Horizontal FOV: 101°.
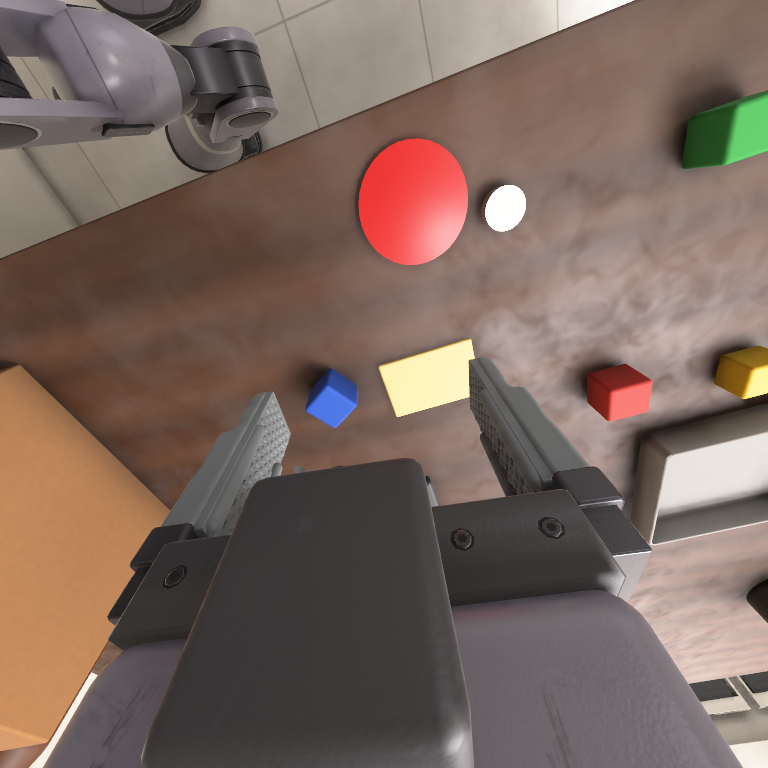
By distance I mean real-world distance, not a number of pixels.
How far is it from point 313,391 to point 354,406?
0.041 metres

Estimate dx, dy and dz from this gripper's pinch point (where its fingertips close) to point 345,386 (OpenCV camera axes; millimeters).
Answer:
(-29, -5, 114)

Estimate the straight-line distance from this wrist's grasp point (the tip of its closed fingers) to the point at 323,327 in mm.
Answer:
126

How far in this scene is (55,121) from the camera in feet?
1.246

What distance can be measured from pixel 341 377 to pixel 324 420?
0.041 meters

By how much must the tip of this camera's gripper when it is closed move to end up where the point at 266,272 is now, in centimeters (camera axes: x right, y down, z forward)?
(-8.5, -9.2, 8.0)

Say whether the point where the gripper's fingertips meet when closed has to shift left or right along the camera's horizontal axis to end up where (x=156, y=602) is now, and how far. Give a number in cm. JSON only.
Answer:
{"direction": "left", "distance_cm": 4.1}

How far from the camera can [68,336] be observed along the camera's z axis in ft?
0.843

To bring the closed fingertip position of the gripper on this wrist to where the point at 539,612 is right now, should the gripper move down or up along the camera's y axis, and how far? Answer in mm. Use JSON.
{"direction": "down", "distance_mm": 29}

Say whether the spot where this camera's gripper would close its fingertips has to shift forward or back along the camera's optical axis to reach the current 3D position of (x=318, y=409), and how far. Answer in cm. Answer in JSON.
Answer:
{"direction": "forward", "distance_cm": 10.5}

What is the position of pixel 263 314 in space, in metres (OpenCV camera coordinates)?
(-0.098, -0.057, 0.255)

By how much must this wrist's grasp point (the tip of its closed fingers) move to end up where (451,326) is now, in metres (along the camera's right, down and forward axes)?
(0.062, -0.056, 0.109)

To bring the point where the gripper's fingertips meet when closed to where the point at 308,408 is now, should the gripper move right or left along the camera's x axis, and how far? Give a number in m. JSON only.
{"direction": "left", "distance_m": 0.058}

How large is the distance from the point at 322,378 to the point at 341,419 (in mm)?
40

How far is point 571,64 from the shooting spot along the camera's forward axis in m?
0.187

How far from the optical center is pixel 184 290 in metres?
0.242

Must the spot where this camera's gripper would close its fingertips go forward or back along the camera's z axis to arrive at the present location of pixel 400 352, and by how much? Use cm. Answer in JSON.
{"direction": "forward", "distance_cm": 11.9}

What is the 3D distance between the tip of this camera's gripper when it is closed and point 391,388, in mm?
133

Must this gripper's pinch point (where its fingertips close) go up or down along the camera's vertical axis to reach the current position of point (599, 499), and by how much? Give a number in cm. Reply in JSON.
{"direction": "down", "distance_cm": 2.0}

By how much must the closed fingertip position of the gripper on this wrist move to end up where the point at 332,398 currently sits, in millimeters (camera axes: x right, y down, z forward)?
(-38, 5, 100)
